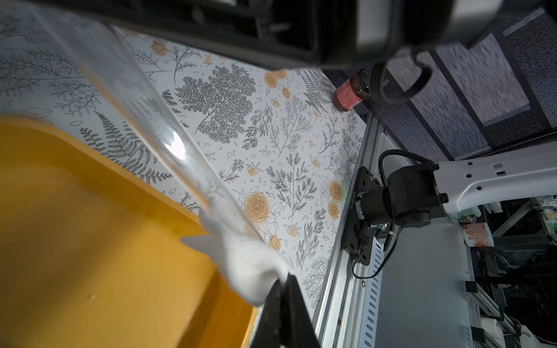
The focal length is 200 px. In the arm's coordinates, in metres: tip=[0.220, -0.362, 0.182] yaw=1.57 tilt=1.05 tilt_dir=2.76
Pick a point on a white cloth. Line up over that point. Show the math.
White cloth: at (248, 273)
Going straight down, the gripper lands at: (203, 280)
Error right in the picture ≈ -0.015 m (measured parallel to the ground, though from here the point appears right of the landing spot)
Error up in the picture ≈ 0.004 m
Picture right, in the arm's axes = (cos(yaw), sin(yaw)) = (cos(1.57), sin(1.57)) = (0.001, 1.000)
Picture up, in the arm's axes = (-sin(yaw), cos(yaw)) = (-1.000, 0.001)
Move = error right × picture right + error up × picture up = -0.015 × (0.001, 1.000) + 0.004 × (-1.000, 0.001) = (-0.004, -0.015) m
Goal = tip + move = (0.220, -0.362) + (-0.004, -0.015) = (0.216, -0.377) m
Length of the move = √((-0.004)² + (-0.015)²) = 0.016 m
Lined up to begin with (within 0.02 m)? 0.016 < 0.02, so yes
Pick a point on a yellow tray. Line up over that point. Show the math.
Yellow tray: at (103, 282)
Going straight down, the gripper lands at: (203, 280)
Error right in the picture ≈ -0.086 m
Error up in the picture ≈ -0.001 m
Picture right, in the arm's axes = (cos(yaw), sin(yaw)) = (cos(1.57), sin(1.57)) = (0.001, 1.000)
Picture up, in the arm's axes = (-sin(yaw), cos(yaw)) = (-1.000, 0.001)
Move = error right × picture right + error up × picture up = -0.086 × (0.001, 1.000) + (-0.001) × (-1.000, 0.001) = (0.001, -0.086) m
Goal = tip + move = (0.220, -0.362) + (0.001, -0.086) = (0.221, -0.448) m
Length of the move = √(0.001² + (-0.086)²) = 0.086 m
Lined up to begin with (within 0.02 m)? 0.086 ≥ 0.02, so no
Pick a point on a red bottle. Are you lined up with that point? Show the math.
Red bottle: at (352, 92)
Going straight down, the gripper lands at: (203, 280)
Error right in the picture ≈ 0.252 m
Error up in the picture ≈ 0.355 m
Picture right, in the arm's axes = (cos(yaw), sin(yaw)) = (cos(1.57), sin(1.57)) = (0.001, 1.000)
Picture up, in the arm's axes = (-sin(yaw), cos(yaw)) = (-1.000, 0.001)
Move = error right × picture right + error up × picture up = 0.252 × (0.001, 1.000) + 0.355 × (-1.000, 0.001) = (-0.355, 0.252) m
Goal = tip + move = (0.220, -0.362) + (-0.355, 0.252) = (-0.135, -0.110) m
Length of the move = √((-0.355)² + 0.252²) = 0.435 m
Lined up (within 0.02 m)? 0.435 ≥ 0.02, so no
